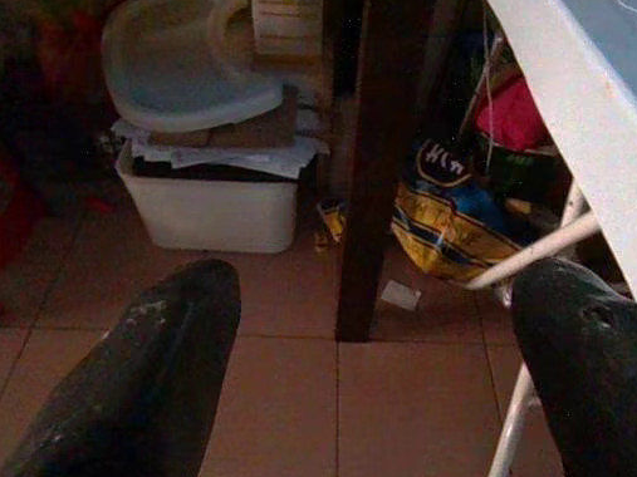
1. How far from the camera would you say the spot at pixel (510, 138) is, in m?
1.080
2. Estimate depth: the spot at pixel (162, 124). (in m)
0.870
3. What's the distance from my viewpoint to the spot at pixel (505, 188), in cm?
102.0
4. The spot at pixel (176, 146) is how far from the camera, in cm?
89.4
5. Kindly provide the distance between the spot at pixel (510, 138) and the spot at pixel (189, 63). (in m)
0.663
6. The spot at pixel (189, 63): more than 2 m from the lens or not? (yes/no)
no
